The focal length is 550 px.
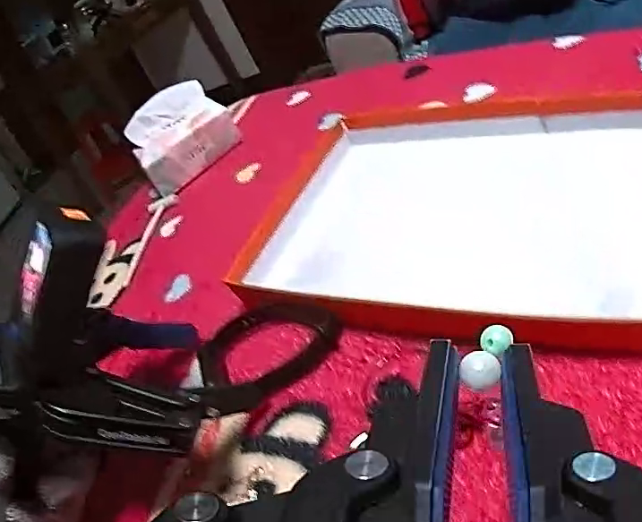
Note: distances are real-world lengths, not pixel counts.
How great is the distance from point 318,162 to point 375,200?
0.244 ft

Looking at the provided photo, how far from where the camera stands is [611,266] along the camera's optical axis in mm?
269

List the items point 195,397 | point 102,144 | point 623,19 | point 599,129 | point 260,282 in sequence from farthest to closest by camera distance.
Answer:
1. point 102,144
2. point 623,19
3. point 260,282
4. point 599,129
5. point 195,397

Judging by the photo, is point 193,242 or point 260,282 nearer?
point 260,282

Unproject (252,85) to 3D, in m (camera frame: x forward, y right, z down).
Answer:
(2.869, -0.399, -0.926)

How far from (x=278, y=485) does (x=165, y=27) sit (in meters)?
2.963

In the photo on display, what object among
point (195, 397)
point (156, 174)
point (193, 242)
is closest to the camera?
point (195, 397)

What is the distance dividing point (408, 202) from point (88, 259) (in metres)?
0.233

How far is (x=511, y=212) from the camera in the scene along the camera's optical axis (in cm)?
33.6

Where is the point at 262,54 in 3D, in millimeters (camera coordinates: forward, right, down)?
(2706, -340, -1045)

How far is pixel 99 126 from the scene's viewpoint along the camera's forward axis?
3.008 meters

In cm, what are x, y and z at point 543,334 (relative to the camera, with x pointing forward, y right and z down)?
(24.4, 10.4, 3.6)

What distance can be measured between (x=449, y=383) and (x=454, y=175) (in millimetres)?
309

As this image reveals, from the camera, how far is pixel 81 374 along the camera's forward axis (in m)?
0.272

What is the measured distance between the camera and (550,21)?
124.9 cm

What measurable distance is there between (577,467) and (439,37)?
1526mm

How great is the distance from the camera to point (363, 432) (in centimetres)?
28.1

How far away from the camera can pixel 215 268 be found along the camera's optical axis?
46.8 cm

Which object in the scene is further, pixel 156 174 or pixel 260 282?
pixel 156 174

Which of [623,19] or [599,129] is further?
[623,19]

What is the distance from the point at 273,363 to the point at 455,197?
6.59 inches

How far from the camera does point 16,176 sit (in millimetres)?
4087

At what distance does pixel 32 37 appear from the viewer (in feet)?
9.842
